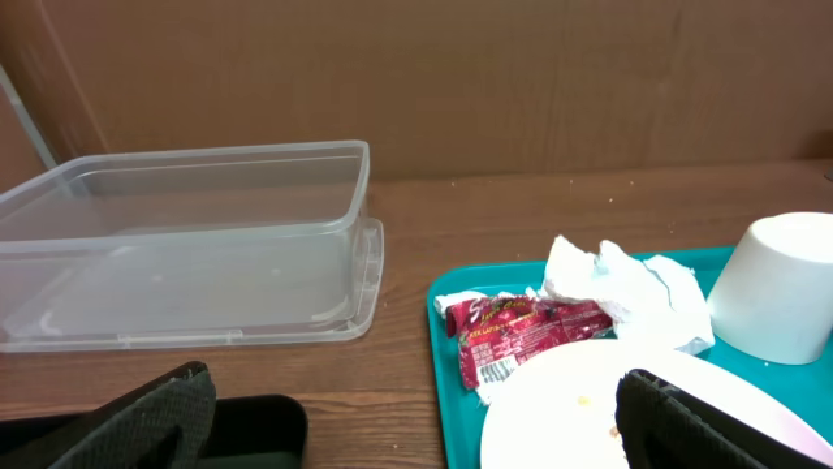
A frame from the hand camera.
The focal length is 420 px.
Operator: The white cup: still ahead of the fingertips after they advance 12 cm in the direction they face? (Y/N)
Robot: Y.
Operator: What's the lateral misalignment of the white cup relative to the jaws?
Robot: Right by 23.7 cm.
